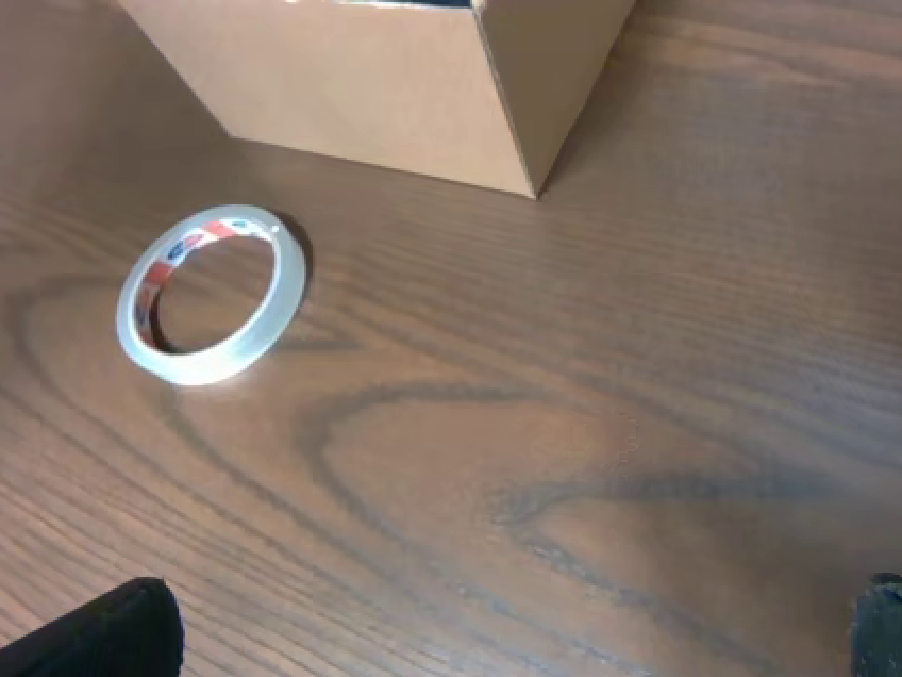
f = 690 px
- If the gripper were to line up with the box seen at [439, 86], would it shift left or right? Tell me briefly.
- Left, judging by the image.
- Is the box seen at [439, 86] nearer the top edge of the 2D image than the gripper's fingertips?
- Yes.
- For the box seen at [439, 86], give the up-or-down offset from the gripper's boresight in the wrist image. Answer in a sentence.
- Offset is 6.4 centimeters up.
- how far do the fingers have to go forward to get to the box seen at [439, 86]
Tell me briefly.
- Still 22.5 centimeters.
